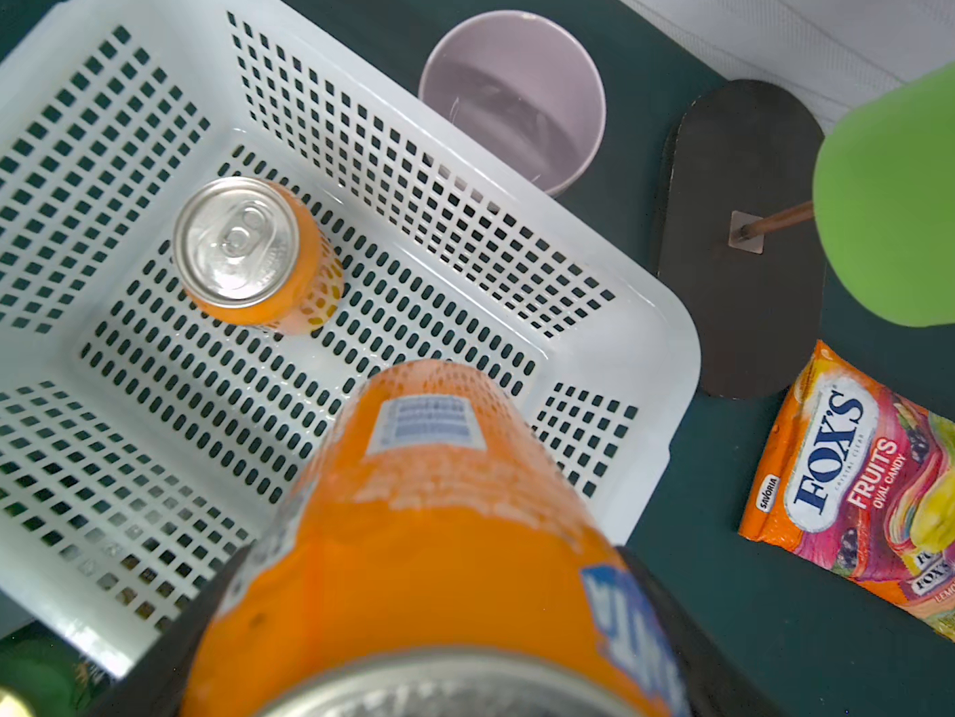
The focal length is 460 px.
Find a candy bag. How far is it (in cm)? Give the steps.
Location: (878, 488)
Edges: (843, 576), (926, 409)
Span in the image = √((926 − 843)² + (576 − 409)²) = 186 px
Actual span ≈ 12.1 cm
Distance from the camera = focal length × actual span / span in the image = 460 × 12.1 / 186 = 29.9 cm
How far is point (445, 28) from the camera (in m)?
0.357
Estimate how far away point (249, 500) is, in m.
0.296
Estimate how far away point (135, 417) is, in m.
0.297
